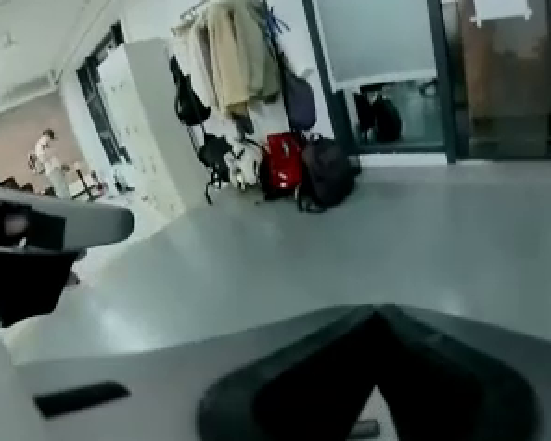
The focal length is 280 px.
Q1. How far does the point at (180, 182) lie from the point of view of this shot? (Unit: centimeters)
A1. About 290.1cm.

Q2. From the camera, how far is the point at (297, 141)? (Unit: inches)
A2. About 71.9in.

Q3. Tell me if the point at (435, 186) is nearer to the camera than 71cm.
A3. No.

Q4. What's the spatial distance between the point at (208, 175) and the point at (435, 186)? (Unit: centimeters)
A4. About 231.1cm.

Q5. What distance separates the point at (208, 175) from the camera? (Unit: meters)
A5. About 3.075m.

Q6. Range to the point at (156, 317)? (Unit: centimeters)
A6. About 145.4cm.

